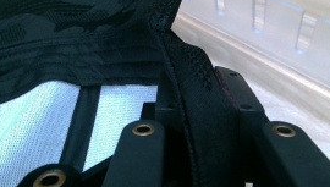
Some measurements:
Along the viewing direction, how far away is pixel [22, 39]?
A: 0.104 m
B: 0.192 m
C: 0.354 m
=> B
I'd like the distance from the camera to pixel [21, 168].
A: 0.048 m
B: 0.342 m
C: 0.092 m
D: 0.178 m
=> D
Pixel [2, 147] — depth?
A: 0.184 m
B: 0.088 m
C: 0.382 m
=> A
